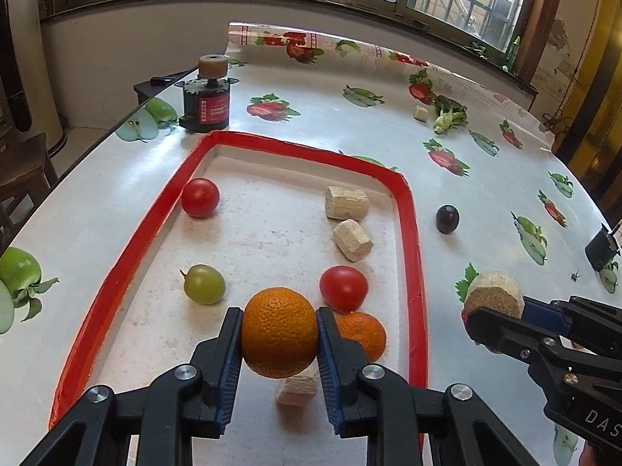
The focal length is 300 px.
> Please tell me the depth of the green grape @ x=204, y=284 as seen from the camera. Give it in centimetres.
about 18.5 cm
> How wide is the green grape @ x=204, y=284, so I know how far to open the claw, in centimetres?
about 2.8 cm
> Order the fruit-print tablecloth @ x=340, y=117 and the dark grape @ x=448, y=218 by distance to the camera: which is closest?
the dark grape
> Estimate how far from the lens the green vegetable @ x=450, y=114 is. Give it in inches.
about 17.5 in
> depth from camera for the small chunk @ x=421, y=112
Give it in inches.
about 17.6 in
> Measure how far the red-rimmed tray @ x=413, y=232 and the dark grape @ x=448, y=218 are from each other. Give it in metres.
about 0.067 m
